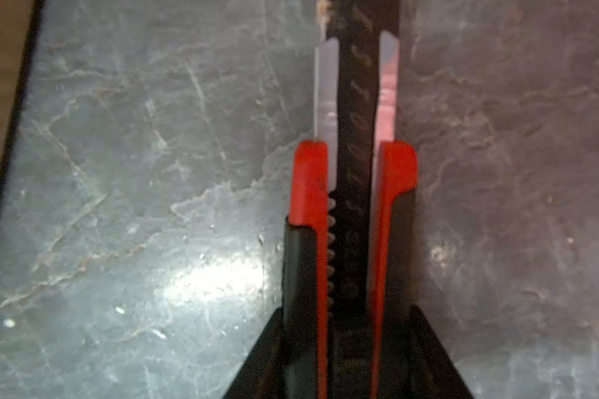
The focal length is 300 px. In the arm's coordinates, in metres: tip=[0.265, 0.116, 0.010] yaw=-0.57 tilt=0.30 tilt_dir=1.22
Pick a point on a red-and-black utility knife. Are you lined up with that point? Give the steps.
Red-and-black utility knife: pixel (348, 364)
Spot straight below the gripper: (338, 327)
Gap right in the image: about 0.004 m
Gap up in the image: about 0.004 m
Image right, in the arm's axes = (cos(yaw), sin(yaw)) = (cos(-0.57), sin(-0.57)) = (0.842, -0.540)
Image up, in the arm's axes = (-sin(yaw), cos(yaw)) = (0.540, 0.842)
Move = gap right * image right + gap up * image up = 0.004 * (0.842, -0.540) + 0.004 * (0.540, 0.842) = (0.006, 0.001) m
New position = tip + move = (0.265, 0.116) + (0.006, 0.001) = (0.271, 0.117) m
Length of the move = sqrt(0.006^2 + 0.001^2) = 0.006 m
Lined up (within 0.02 m)? 0.006 < 0.02, so yes
